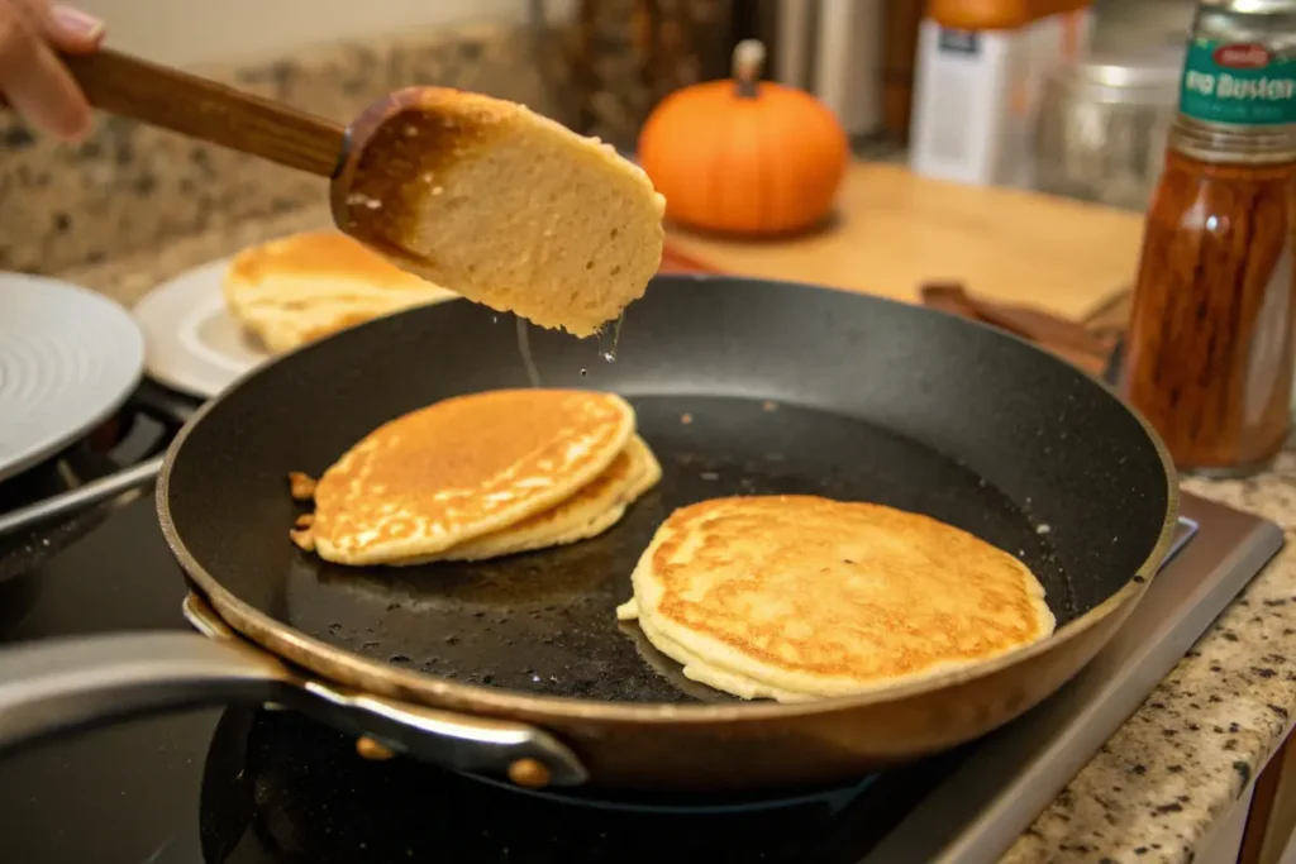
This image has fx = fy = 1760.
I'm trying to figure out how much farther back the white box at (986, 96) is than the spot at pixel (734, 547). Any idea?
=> 31.4 centimetres
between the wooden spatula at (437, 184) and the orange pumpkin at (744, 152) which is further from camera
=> the orange pumpkin
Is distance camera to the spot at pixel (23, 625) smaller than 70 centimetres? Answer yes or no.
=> yes
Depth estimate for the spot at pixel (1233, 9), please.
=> 54.2 centimetres
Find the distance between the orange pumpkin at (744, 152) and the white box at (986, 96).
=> 13.8 centimetres
